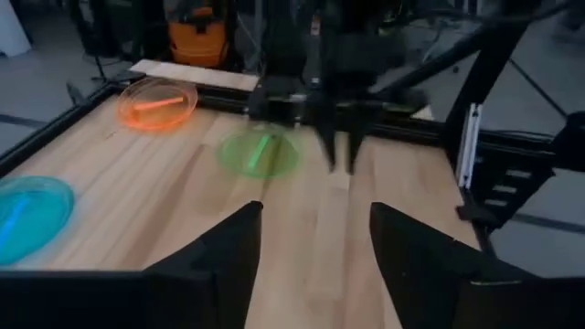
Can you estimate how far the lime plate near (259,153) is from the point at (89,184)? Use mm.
276 mm.

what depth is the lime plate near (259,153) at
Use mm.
550 mm.

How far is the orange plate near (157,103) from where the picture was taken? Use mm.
623 mm.

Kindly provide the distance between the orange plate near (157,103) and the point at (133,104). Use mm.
48 mm.

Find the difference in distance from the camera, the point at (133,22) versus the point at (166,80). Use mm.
1860 mm.

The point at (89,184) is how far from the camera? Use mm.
457 mm.

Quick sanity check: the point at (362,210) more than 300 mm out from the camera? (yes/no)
Yes.

